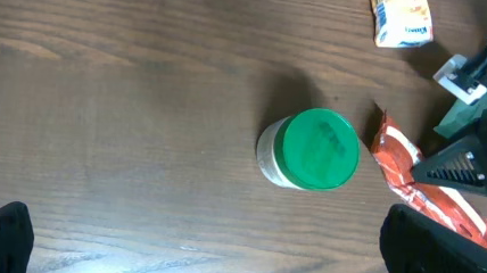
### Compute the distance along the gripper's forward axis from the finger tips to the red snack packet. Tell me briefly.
220 millimeters more.

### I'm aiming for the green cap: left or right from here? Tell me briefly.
right

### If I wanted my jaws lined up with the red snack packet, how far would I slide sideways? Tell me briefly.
For the red snack packet: 240 millimeters right.

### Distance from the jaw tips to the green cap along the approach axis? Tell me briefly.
The green cap: 175 millimeters.

